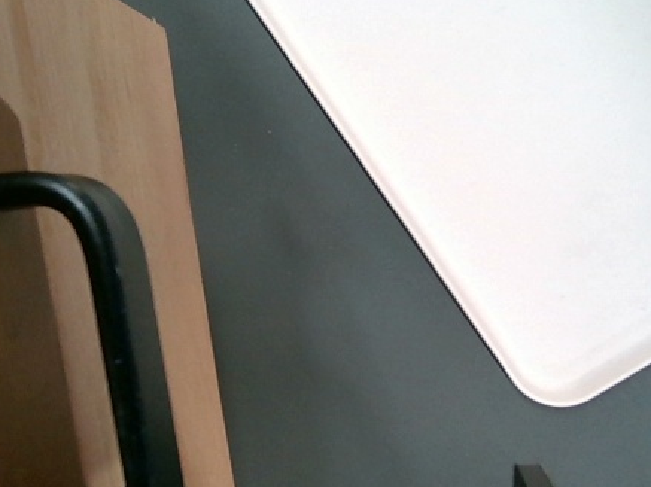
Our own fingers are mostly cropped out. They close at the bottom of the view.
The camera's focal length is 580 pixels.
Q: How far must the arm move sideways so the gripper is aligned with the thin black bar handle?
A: Left: 4.4 cm
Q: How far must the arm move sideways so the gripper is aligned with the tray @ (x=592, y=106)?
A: Right: 14.1 cm
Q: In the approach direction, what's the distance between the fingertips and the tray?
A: 21.2 cm
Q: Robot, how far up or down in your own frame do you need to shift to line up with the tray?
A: Up: 13.2 cm
